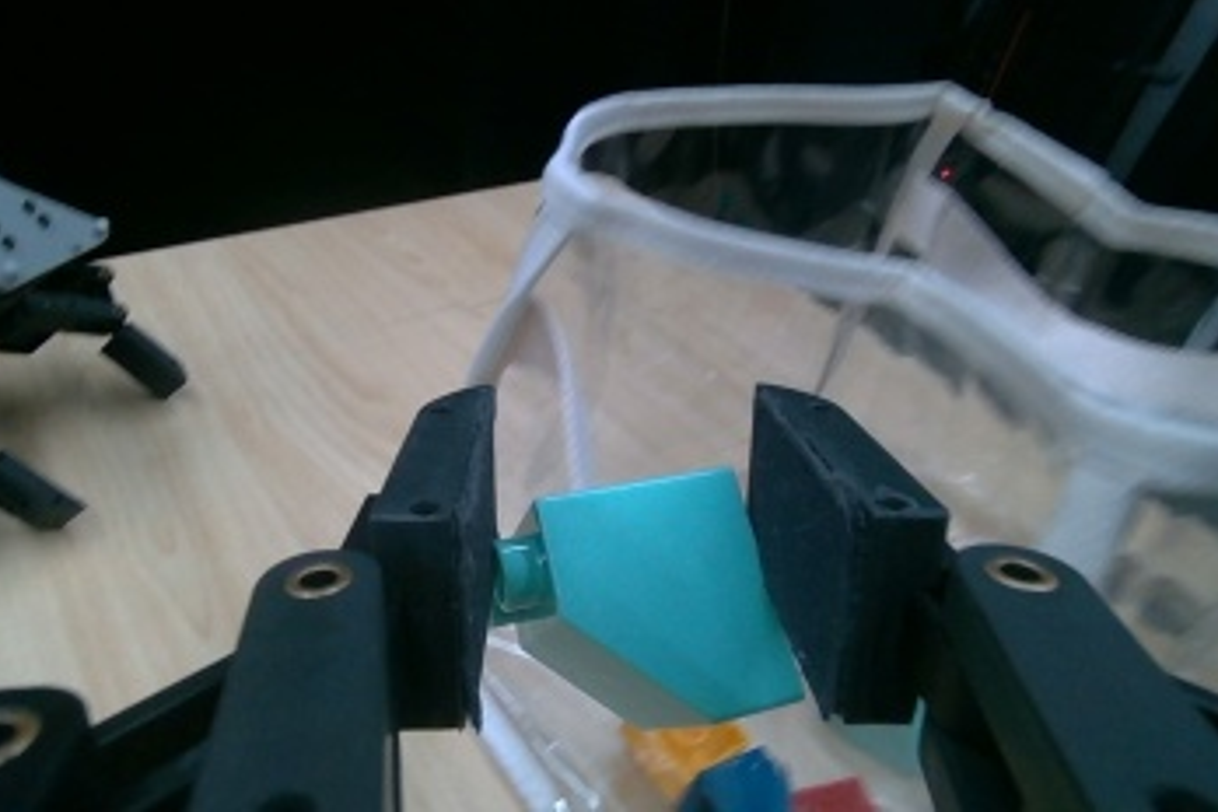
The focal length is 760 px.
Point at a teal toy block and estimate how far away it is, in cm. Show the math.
Position in the image: (631, 596)
Opposite edges: (521, 628), (762, 587)
Apparent size = √((762 − 521)² + (628 − 587)²) = 244 px
True size ≈ 3.2 cm
Distance from the camera = focal length × true size / apparent size = 760 × 3.2 / 244 = 10.0 cm
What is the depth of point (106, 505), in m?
0.34
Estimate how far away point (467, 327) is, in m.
0.49
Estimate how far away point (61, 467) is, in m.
0.36
